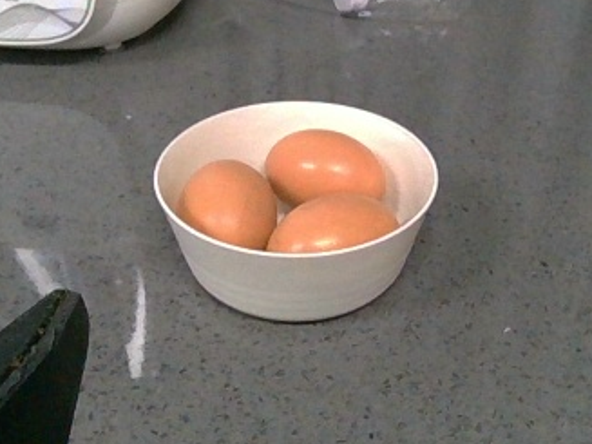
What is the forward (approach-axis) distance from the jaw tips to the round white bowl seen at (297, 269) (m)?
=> 0.126 meters.
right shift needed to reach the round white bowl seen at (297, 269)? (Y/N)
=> N.
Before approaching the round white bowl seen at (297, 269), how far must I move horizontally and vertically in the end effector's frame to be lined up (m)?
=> Left by 0.012 meters, down by 0.096 meters.
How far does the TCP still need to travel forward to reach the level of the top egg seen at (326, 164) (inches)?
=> 7.9 inches.
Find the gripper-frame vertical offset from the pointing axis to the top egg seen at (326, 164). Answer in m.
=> Down by 0.097 meters.
